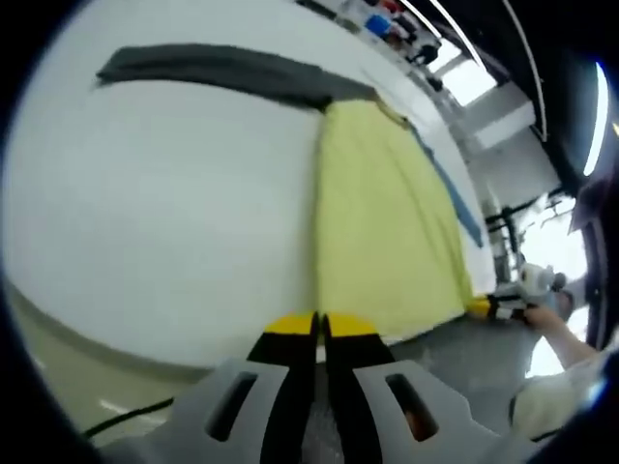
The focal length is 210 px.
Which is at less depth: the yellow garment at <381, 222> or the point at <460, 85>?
yellow garment at <381, 222>
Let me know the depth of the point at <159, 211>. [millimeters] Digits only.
104
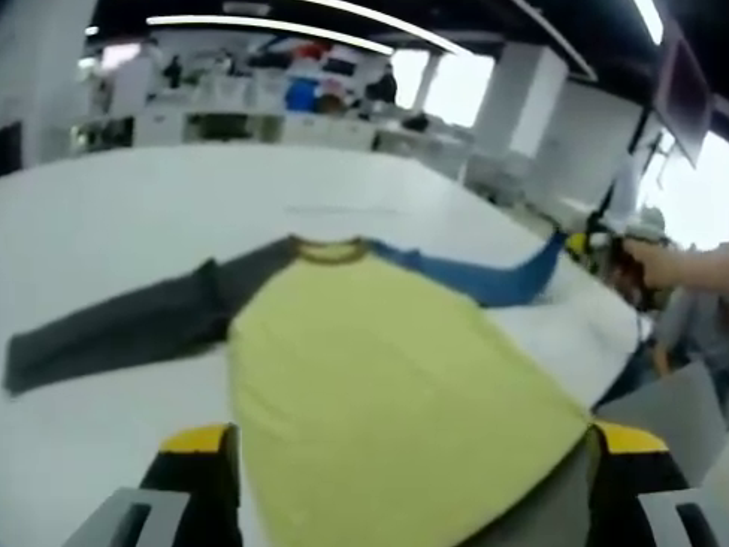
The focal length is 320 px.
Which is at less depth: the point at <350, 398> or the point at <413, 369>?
point at <350, 398>
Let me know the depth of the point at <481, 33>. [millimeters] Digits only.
3938
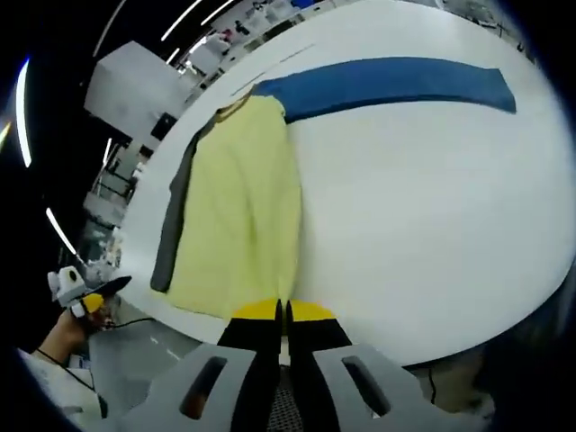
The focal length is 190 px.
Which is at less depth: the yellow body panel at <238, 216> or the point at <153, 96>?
yellow body panel at <238, 216>
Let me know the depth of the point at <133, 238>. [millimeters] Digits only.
613
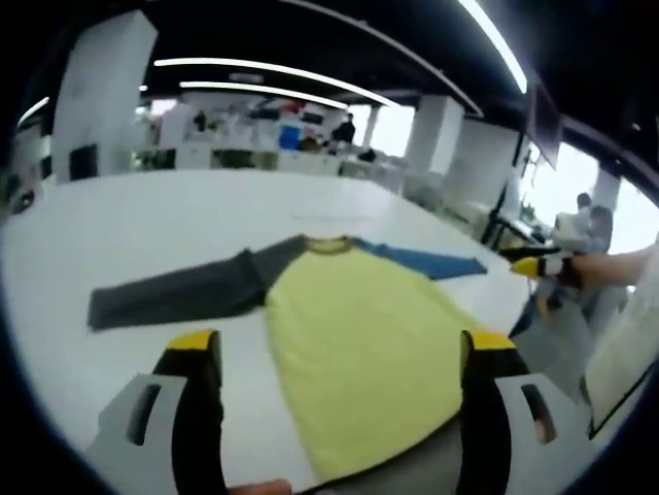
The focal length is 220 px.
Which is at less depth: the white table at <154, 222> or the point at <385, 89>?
white table at <154, 222>
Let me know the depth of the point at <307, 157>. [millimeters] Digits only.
2400
